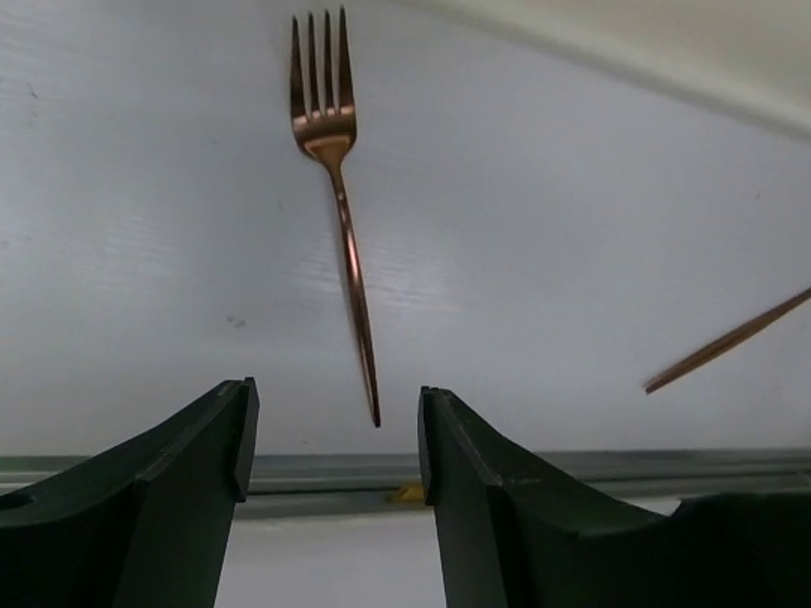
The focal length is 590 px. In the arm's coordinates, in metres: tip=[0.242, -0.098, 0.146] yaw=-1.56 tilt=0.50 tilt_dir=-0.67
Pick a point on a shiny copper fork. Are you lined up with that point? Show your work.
Shiny copper fork: at (325, 131)
Spot straight below the gripper: (248, 235)
Offset right in the picture ≈ 0.033 m
Offset up in the picture ≈ 0.043 m
Picture right, in the arm's axes = (cos(yaw), sin(yaw)) = (cos(-1.56), sin(-1.56)) = (0.011, -1.000)
Picture up, in the arm's axes = (-sin(yaw), cos(yaw)) = (1.000, 0.011)
Move = offset right · picture right + offset up · picture up = 0.033 · (0.011, -1.000) + 0.043 · (1.000, 0.011) = (0.043, -0.033) m
Goal = tip + move = (0.242, -0.098) + (0.043, -0.033) = (0.285, -0.131) m
Length of the move = √(0.043² + (-0.033)²) = 0.054 m
Lined up (within 0.02 m)? 0.054 ≥ 0.02, so no
